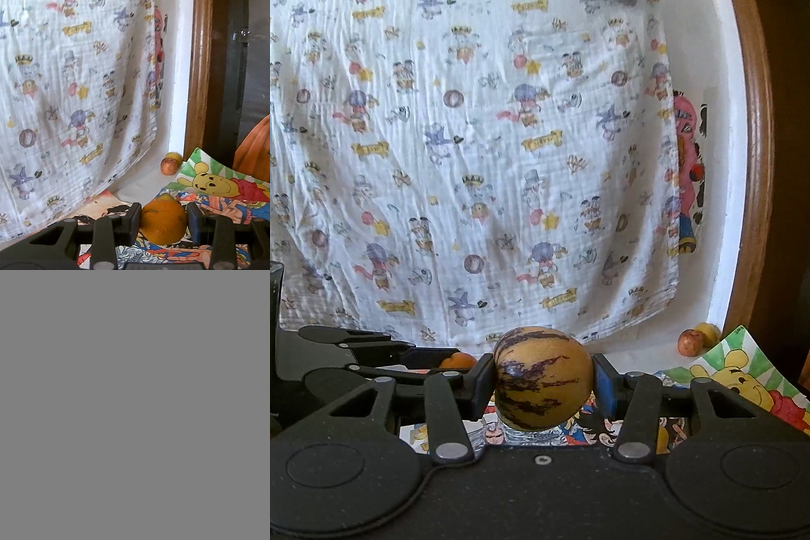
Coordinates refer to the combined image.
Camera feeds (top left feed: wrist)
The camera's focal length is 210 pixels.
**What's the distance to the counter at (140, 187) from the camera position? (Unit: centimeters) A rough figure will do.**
66

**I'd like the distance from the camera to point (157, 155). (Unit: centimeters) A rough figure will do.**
79

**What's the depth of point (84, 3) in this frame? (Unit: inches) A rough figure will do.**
15

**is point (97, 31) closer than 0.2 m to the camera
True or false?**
False.

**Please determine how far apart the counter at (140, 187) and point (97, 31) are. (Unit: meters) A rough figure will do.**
0.48

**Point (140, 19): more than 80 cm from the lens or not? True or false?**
False.

